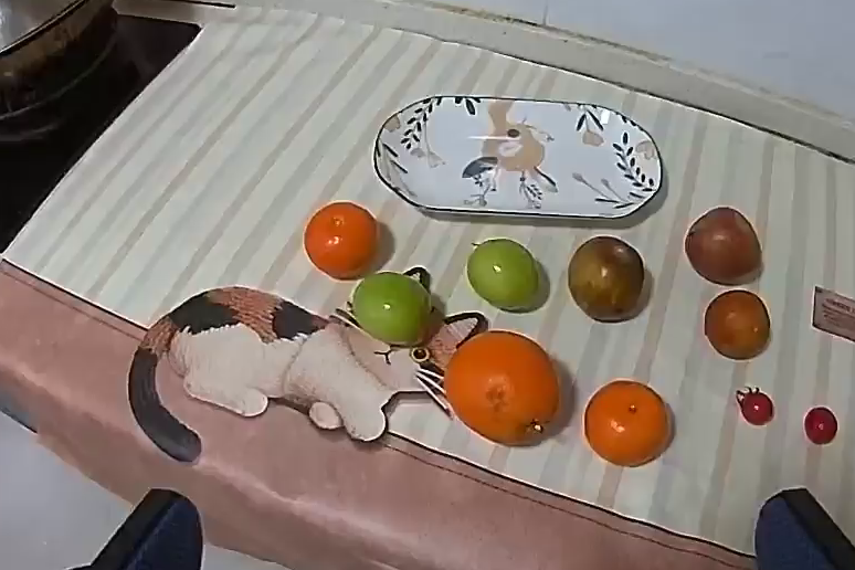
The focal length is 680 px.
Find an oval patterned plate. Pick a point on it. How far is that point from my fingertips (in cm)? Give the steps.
Where the fingertips would meet: at (473, 471), depth ≈ 13.1 cm
Oval patterned plate: at (449, 151), depth ≈ 65.2 cm
Forward = object depth - fingertip depth = 65.2 - 13.1 = 52.1 cm
Right of the fingertips ≈ -2.5 cm
Down from the fingertips ≈ -17.5 cm
Total distance = √(forward² + right² + down²) = √(52.1² + (-2.5)² + (-17.5)²) = 55.0 cm
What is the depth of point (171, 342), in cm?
53.2
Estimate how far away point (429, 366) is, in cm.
52.8
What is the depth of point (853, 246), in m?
0.61
